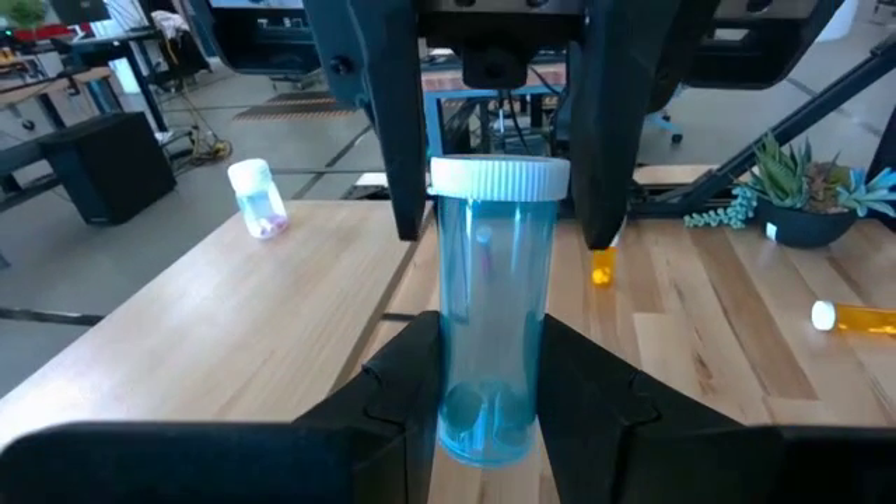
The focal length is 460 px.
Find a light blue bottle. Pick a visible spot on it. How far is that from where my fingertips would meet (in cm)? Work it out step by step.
Where the fingertips would meet: pixel (493, 335), depth ~ 11.0 cm
Light blue bottle: pixel (483, 308), depth ~ 9.1 cm
Forward = object depth - fingertip depth = 9.1 - 11.0 = -1.9 cm
Right of the fingertips ~ -0.4 cm
Down from the fingertips ~ -0.8 cm
Distance = sqrt(forward**2 + right**2 + down**2) = sqrt((-1.9)**2 + (-0.4)**2 + (-0.8)**2) = 2.1 cm
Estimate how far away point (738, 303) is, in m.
0.47
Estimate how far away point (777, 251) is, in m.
0.54
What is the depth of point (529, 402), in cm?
9.6
